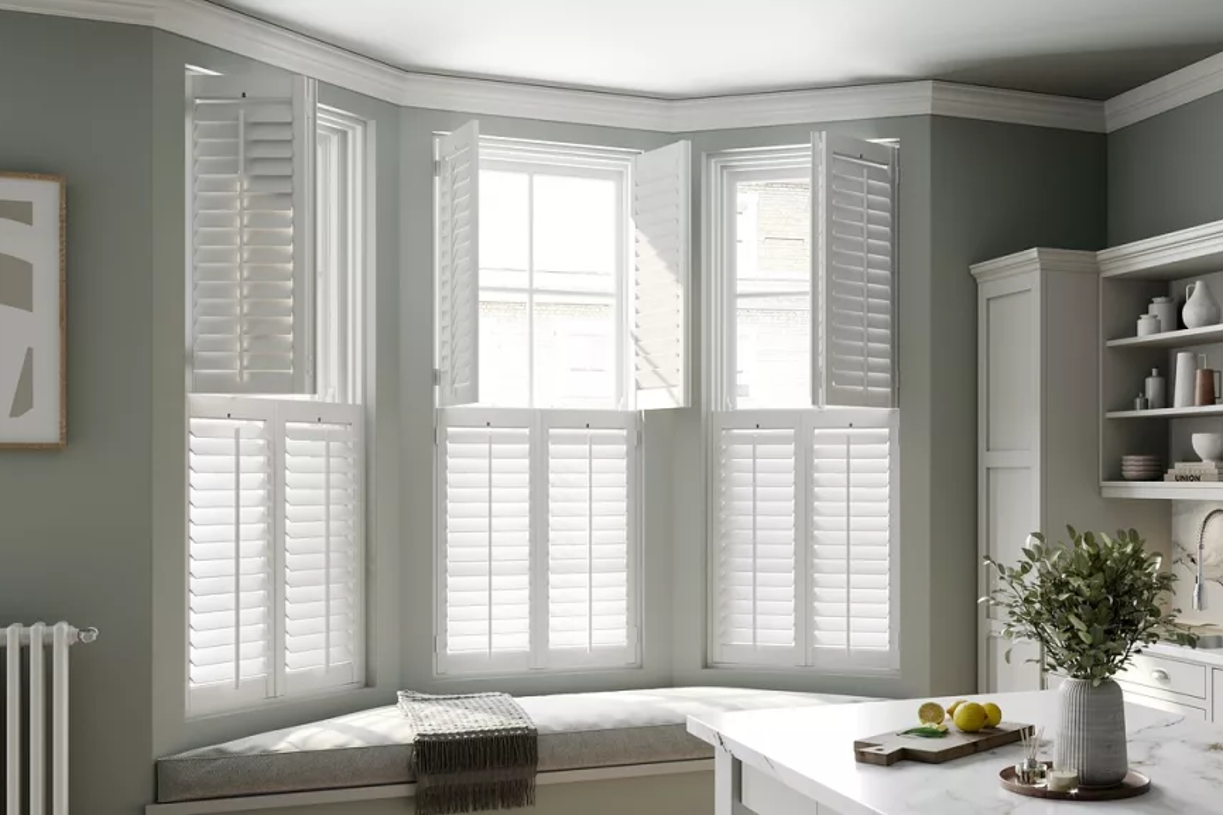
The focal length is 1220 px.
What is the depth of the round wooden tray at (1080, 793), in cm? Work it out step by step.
Endpoints: (1002, 782), (1150, 787)
True span ≈ 24.4 cm
Apparent span = √((1150 − 1002)² + (787 − 782)²) = 148 px
Distance from the camera = focal length × true span / apparent span = 1220 × 24.4 / 148 = 201.1 cm
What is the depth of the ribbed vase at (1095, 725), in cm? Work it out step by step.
Endpoints: (1089, 680), (1089, 787)
True span ≈ 17.8 cm
Apparent span = 787 − 680 = 107 px
Distance from the camera = focal length × true span / apparent span = 1220 × 17.8 / 107 = 203.0 cm
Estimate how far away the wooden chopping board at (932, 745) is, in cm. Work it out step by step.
Endpoints: (853, 751), (1026, 738)
True span ≈ 32.3 cm
Apparent span = √((1026 − 853)² + (751 − 738)²) = 173 px
Distance from the camera = focal length × true span / apparent span = 1220 × 32.3 / 173 = 227.8 cm
